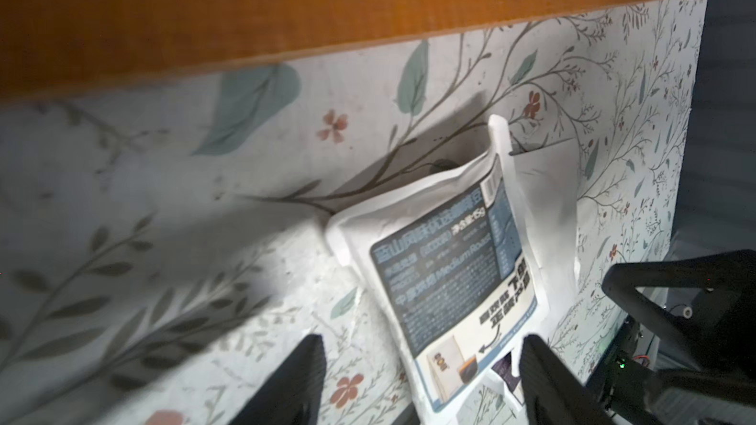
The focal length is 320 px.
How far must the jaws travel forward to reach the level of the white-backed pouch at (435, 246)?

40 millimeters forward.

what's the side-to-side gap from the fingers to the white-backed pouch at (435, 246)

6 millimeters to the right to line up with the white-backed pouch at (435, 246).

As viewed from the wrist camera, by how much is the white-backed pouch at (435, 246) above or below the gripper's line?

3 millimeters up in the tool frame.

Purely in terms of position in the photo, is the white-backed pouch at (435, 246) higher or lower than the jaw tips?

The white-backed pouch at (435, 246) is higher in the photo.

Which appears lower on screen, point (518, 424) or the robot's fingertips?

In the picture, point (518, 424) appears lower than the robot's fingertips.

